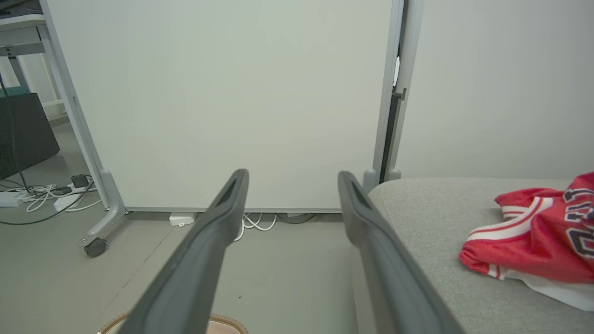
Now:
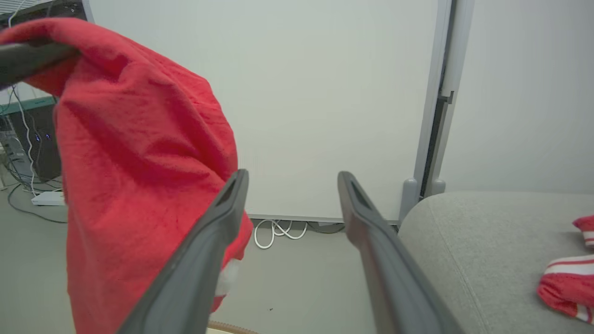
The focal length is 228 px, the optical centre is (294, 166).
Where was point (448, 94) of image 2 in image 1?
[401, 91]
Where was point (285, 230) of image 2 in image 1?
[254, 222]
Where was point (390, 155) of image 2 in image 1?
[351, 147]
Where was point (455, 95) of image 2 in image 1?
[407, 92]
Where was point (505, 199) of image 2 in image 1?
[444, 183]
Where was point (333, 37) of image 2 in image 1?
[296, 35]
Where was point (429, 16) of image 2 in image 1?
[383, 18]
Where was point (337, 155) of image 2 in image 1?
[302, 148]
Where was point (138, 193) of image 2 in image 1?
moved
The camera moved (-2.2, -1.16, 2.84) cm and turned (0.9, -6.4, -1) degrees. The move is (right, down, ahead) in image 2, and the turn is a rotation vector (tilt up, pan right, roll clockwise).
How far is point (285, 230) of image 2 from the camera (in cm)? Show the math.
In image 1: (254, 222)
Lens distortion: small
With the camera's turn undone = (254, 222) rotated by (-0.9, 6.4, 1) degrees = (279, 225)
Shift in x = 279 - 285 = -6 px, too small to triangulate
Depth ≈ 87.1 cm
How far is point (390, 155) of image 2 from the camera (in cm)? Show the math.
In image 1: (351, 147)
Lens distortion: small
With the camera's turn undone = (351, 147) rotated by (-0.9, 6.4, 1) degrees = (379, 151)
Shift in x = 379 - 390 = -11 px
Pixels from centre = 379 - 294 = 85 px
Depth = (focal length * move right - pixels from centre * move ahead) / shift = (228 * (-2.2) - 85 * 2.84) / (-11) = (-501.6 - 241.4) / (-11) = -743 / (-11) = 67.5 cm
